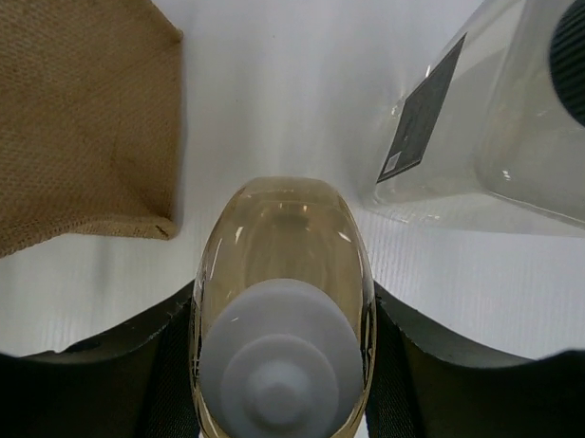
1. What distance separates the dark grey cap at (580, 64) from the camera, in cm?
Looks like 7.8 cm.
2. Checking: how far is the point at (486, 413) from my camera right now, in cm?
Around 5.3 cm.
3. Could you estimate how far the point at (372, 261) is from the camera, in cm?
Depth: 25.1 cm.
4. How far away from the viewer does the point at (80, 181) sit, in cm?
Approximately 16.5 cm.
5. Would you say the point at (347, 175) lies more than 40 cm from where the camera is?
No
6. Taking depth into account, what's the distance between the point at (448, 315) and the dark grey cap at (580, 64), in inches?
I get 8.0 in.
